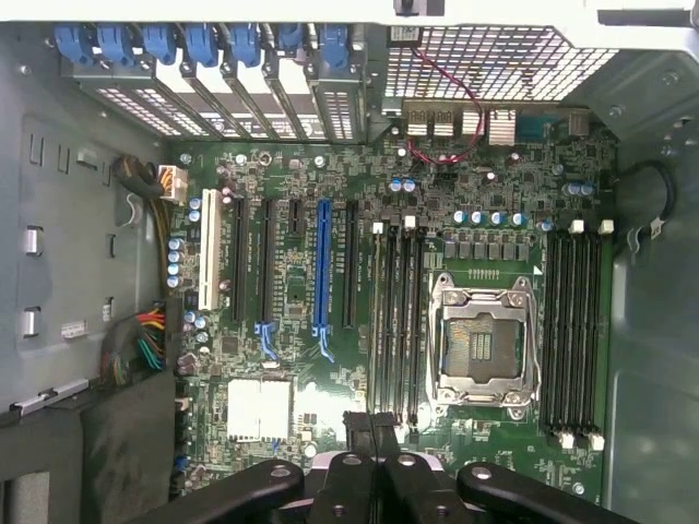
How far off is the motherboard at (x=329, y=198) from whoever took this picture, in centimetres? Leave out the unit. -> 31.5
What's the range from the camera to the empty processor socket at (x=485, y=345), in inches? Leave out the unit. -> 12.1
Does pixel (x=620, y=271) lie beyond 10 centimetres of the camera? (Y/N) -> Y
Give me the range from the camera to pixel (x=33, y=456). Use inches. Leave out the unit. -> 7.4
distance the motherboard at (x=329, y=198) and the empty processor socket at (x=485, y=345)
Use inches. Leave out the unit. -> 6.1
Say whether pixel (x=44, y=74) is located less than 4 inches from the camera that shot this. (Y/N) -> N
